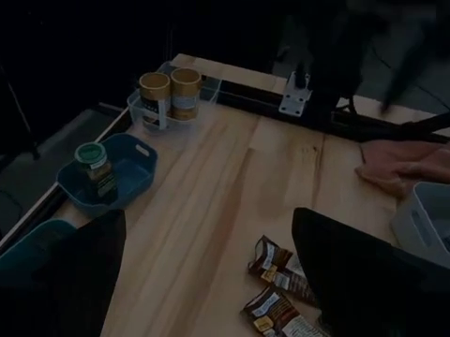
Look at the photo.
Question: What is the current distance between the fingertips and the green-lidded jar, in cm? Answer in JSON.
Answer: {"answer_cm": 38.2}

